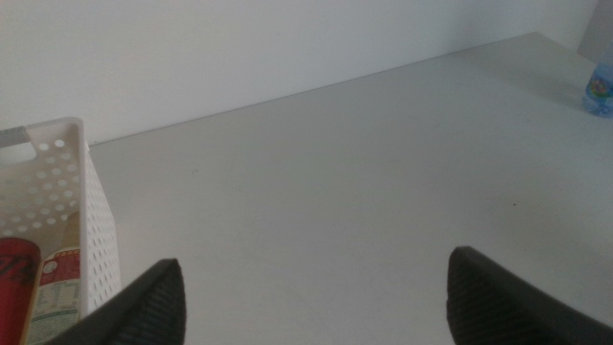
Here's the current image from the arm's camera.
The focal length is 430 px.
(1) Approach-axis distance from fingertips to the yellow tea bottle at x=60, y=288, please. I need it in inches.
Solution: About 7.9in.
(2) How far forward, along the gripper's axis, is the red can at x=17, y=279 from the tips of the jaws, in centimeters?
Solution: About 23.7cm.
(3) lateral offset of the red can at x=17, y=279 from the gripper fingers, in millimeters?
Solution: Left 268mm.
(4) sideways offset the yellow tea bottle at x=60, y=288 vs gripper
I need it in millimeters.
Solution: Left 206mm.
